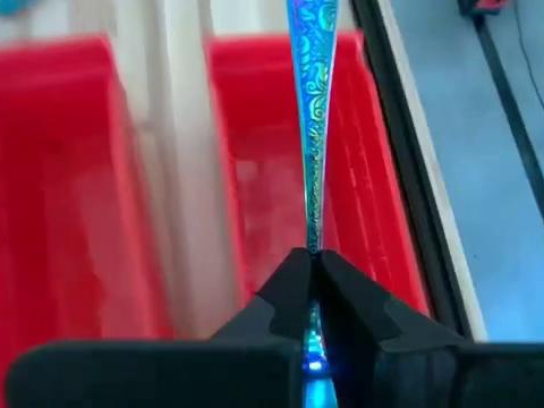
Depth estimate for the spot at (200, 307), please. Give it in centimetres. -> About 28.1 centimetres
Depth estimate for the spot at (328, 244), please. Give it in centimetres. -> About 29.2 centimetres
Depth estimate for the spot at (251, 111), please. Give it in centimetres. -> About 28.6 centimetres
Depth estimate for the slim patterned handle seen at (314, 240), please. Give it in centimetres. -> About 10.2 centimetres
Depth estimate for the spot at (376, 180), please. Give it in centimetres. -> About 22.7 centimetres
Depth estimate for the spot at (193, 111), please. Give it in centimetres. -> About 32.4 centimetres
